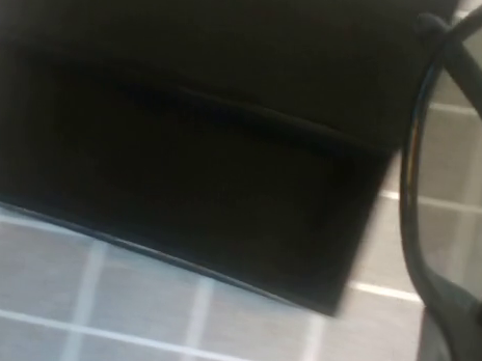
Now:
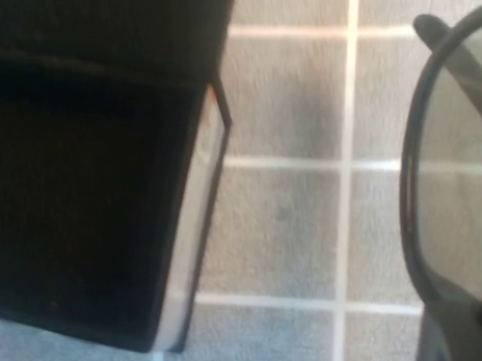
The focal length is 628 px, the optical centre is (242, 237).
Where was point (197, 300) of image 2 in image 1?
[352, 286]
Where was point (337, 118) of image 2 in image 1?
[463, 172]
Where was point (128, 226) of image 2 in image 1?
[332, 236]
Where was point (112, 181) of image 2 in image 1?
[324, 205]
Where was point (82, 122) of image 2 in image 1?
[308, 164]
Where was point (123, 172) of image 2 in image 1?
[332, 201]
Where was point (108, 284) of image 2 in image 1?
[316, 272]
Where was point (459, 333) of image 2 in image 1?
on the gripper
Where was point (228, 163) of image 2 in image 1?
[381, 193]
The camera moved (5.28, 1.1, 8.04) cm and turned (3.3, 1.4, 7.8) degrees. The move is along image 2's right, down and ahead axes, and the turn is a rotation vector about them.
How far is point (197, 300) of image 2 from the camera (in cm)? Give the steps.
Match in image 1: (352, 286)
Lens distortion: small
Corrected for the turn = (352, 286) rotated by (-3.3, -1.4, -7.8) degrees = (345, 308)
Shift in x = 345 − 197 = 148 px
Pixels from centre = 345 − 242 = 103 px
Depth = (focal length × move right − pixels from centre × move ahead) ÷ shift = (628 × 5.28 − 103 × 8.04) ÷ 148 = (3315.84 − 828.12) ÷ 148 = 2487.72 ÷ 148 = 16.8 cm
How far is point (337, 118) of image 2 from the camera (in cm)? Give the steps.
Match in image 1: (463, 172)
Lens distortion: small
Corrected for the turn = (463, 172) rotated by (-3.3, -1.4, -7.8) degrees = (437, 181)
Shift in x = 437 − 337 = 100 px
Pixels from centre = 437 − 242 = 195 px
Depth = (focal length × move right − pixels from centre × move ahead) ÷ shift = (628 × 5.28 − 195 × 8.04) ÷ 100 = (3315.84 − 1567.8) ÷ 100 = 1748.04 ÷ 100 = 17.5 cm
